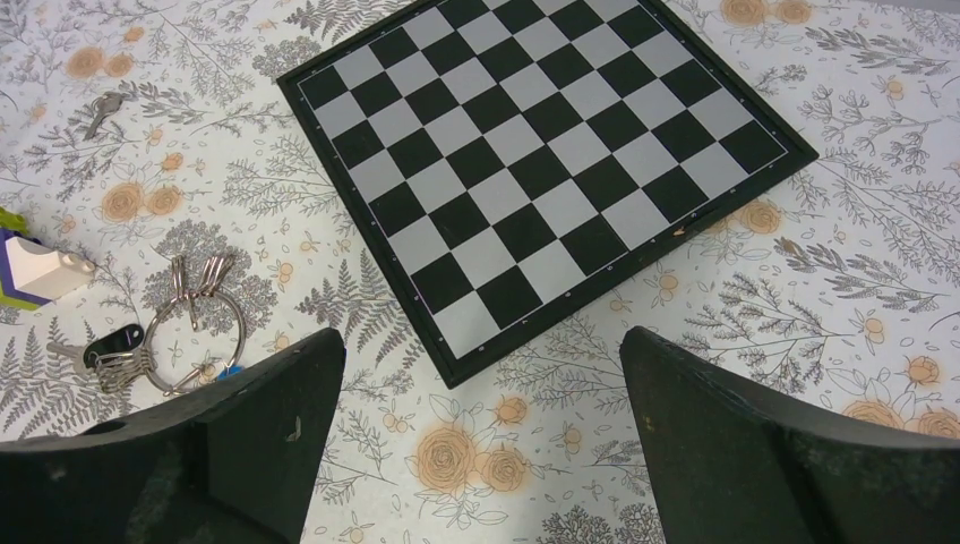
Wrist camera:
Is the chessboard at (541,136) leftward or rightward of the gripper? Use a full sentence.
Compared with the jaws, the chessboard is off to the right.
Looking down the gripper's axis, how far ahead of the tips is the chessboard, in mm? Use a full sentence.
The fingertips would come level with the chessboard after a forward move of 249 mm.
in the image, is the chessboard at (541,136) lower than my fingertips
No.
